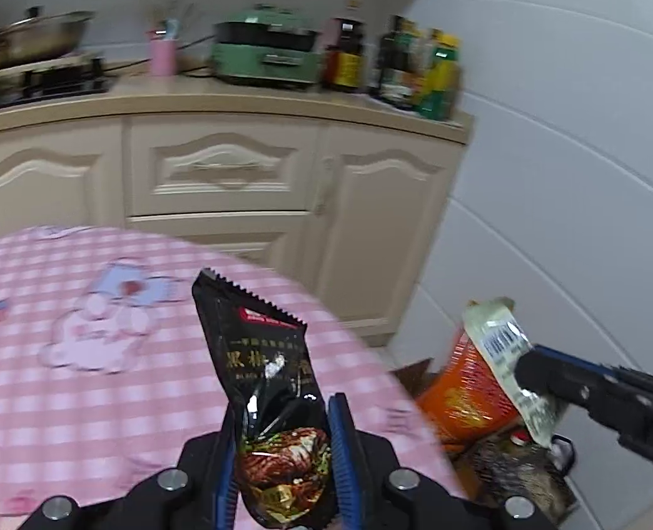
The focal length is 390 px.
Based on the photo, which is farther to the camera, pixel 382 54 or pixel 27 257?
pixel 382 54

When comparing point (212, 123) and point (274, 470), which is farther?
point (212, 123)

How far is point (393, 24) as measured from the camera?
92.6cm

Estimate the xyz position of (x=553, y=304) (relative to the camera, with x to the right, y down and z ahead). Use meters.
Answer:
(0.504, 0.071, 0.742)

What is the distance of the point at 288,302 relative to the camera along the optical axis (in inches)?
12.02

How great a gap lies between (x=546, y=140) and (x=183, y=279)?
79.8 cm

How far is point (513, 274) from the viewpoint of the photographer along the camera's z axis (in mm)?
848

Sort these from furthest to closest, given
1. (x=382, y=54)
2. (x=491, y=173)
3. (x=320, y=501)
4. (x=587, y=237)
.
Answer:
(x=382, y=54), (x=491, y=173), (x=587, y=237), (x=320, y=501)

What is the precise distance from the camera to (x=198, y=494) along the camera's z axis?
68 mm

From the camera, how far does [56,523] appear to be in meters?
0.05

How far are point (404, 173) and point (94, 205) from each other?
71.7 cm

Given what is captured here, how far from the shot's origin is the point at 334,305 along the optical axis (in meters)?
1.11

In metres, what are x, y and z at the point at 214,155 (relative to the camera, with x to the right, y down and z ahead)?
(-0.220, -0.225, 0.732)

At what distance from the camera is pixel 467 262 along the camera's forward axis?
98.8 cm

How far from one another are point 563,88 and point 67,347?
0.94 metres

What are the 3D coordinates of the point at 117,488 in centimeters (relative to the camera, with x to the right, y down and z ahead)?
(-10.3, 11.0, 14.7)

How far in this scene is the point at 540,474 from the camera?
681 mm

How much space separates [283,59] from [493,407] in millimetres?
929

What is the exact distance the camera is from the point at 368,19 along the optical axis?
118.7cm

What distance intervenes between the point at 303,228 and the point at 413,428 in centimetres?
72.5

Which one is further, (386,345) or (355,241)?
(386,345)

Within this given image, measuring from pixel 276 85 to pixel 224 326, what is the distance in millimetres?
843

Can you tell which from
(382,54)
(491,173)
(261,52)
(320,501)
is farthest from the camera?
(382,54)
